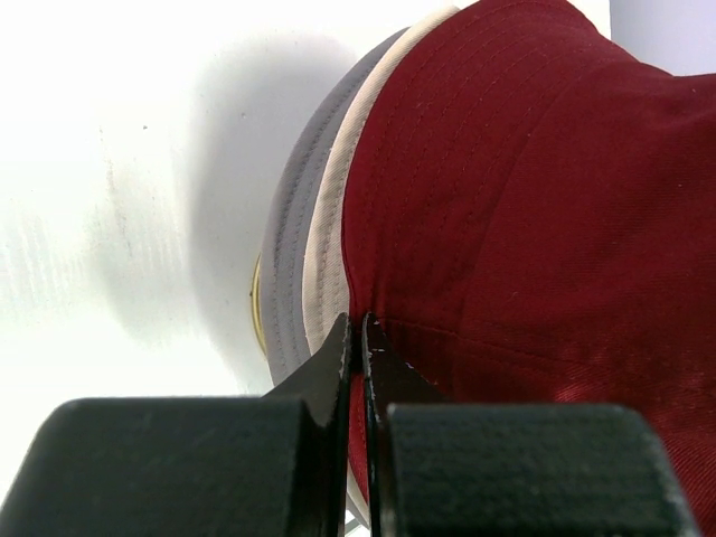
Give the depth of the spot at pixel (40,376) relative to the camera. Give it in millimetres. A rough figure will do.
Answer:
Around 192 mm.
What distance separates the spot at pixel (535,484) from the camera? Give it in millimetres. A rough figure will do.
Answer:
31 mm, roughly.
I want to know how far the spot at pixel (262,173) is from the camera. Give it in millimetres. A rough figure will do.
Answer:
About 257 mm from the camera.
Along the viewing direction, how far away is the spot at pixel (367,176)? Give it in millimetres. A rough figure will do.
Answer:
Roughly 141 mm from the viewpoint.
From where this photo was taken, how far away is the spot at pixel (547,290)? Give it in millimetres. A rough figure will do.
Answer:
Depth: 114 mm.
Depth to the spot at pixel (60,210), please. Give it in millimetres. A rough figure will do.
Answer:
Maybe 195 mm.
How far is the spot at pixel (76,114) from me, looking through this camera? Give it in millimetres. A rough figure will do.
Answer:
198 mm, roughly.
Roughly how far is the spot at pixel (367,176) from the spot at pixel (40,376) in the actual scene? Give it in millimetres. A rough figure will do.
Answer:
About 171 mm apart.
